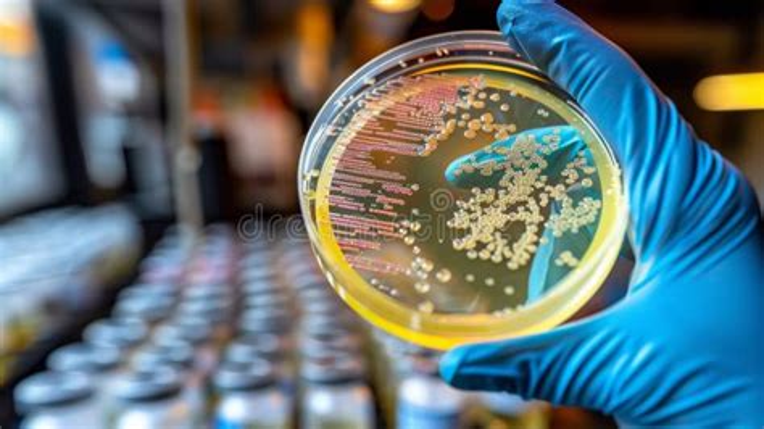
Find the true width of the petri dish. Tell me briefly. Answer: About 8.8 cm across.
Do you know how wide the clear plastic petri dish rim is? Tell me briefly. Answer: 8.5 cm wide.
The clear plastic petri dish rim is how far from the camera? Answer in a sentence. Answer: I'd estimate 22.1 cm.
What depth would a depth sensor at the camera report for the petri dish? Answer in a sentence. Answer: Its depth is about 21.8 cm.
